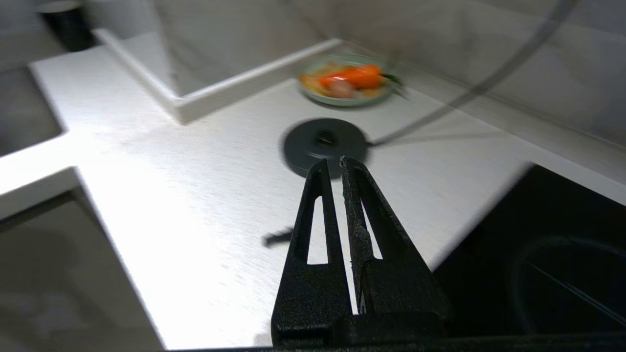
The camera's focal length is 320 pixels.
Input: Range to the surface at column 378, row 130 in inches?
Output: 21.5
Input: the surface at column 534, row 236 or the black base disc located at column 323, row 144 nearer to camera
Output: surface at column 534, row 236
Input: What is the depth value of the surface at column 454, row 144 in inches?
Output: 20.4
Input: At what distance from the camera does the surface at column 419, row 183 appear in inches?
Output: 18.1
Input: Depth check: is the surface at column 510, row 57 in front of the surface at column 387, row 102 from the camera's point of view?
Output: yes
